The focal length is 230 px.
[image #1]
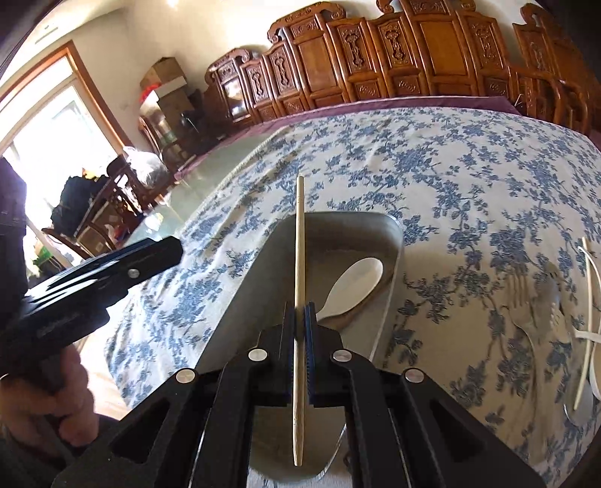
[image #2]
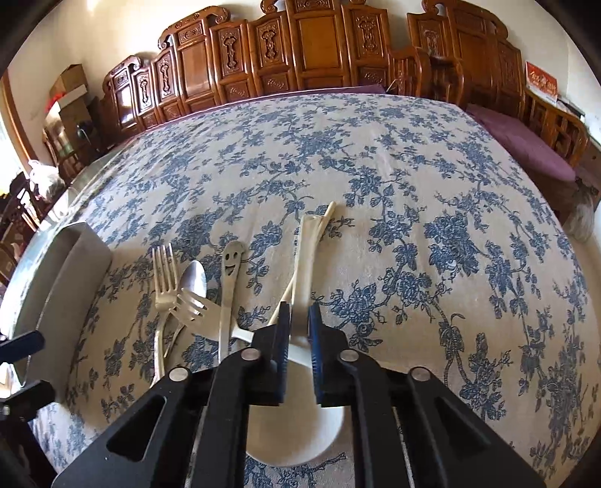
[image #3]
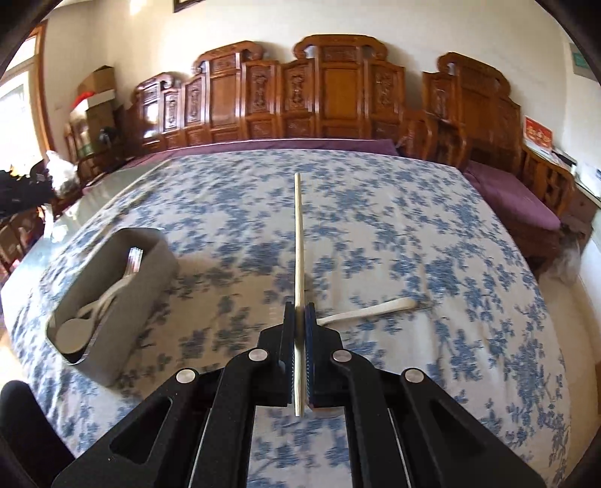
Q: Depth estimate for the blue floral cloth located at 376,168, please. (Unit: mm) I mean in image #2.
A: 227 mm
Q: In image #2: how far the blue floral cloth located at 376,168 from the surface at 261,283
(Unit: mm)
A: 170 mm
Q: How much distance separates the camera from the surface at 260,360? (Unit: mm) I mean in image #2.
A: 75 mm
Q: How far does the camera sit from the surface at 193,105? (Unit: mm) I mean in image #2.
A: 1070 mm
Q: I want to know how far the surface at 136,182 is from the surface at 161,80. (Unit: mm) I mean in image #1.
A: 1030 mm
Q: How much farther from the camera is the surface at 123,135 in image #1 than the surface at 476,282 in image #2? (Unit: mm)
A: 1308 mm
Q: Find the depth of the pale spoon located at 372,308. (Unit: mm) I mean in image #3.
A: 225 mm
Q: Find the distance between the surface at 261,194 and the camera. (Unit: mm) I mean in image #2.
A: 226 mm
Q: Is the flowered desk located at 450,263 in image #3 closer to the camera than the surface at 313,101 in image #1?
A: yes
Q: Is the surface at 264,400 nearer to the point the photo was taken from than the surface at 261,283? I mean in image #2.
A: yes
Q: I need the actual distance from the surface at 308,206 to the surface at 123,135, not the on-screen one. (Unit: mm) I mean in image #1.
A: 2202 mm
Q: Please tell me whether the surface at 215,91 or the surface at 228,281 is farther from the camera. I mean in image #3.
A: the surface at 215,91
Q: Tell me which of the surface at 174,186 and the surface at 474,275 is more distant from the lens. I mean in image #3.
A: the surface at 174,186
